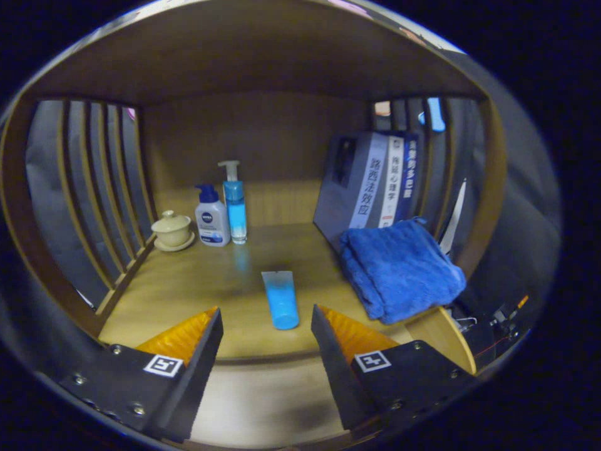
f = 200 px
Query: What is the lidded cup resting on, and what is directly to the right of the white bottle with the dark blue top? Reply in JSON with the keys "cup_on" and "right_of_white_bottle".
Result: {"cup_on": "saucer", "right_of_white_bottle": "clear blue pump bottle"}
Query: How much farther away does the lidded cup at column 172, row 230 sit than the wooden countertop at column 187, row 282? Answer in centimeters.
Result: 5.1 cm
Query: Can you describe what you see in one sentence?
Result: A wooden shelf holds a lidded cup, two bottles, a blue tube, some books and a blue towel, with my two gripper fingers reaching in from the bottom.
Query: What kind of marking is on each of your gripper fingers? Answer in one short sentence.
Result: Each finger has a square black-and-white marker on it.
